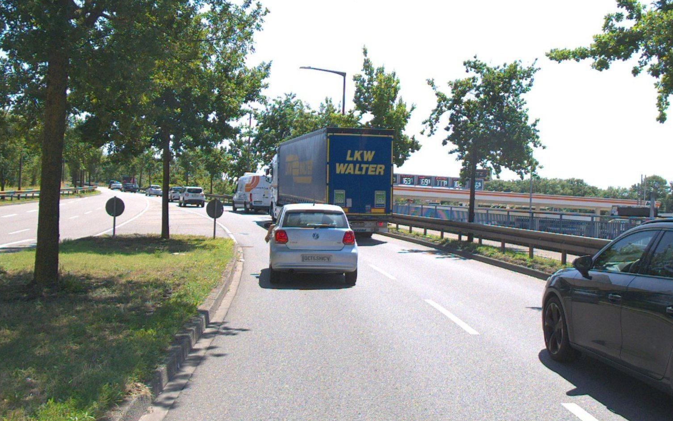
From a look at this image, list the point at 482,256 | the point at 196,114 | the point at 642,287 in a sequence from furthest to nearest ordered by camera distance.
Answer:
the point at 196,114
the point at 482,256
the point at 642,287

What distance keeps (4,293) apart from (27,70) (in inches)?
148

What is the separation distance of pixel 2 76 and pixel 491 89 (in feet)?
52.1

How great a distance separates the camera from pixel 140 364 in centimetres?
586

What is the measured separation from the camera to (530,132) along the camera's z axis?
888 inches

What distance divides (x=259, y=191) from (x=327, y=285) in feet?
124

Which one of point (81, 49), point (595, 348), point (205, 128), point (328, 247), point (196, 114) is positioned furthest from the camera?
point (205, 128)

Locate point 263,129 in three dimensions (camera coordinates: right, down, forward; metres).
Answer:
(-6.05, -6.43, 59.67)

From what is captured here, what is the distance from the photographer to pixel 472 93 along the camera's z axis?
79.7ft

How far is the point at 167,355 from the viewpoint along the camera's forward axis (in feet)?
21.3

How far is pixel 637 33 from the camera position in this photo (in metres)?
12.4

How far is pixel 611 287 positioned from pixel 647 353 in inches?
29.4

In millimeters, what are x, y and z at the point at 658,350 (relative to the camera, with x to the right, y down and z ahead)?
(2364, 981, 5286)

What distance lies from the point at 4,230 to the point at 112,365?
2651cm

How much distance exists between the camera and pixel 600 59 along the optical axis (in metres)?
13.1

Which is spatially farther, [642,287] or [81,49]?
[81,49]

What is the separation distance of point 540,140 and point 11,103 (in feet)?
52.1

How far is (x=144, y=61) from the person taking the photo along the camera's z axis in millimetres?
11316

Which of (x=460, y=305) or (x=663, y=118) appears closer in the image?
(x=460, y=305)

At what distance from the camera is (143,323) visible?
26.2 ft

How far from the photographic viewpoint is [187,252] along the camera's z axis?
1900 cm

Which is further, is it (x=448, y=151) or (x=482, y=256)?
(x=448, y=151)

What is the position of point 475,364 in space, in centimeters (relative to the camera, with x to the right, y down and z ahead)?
(132, 139, 686)
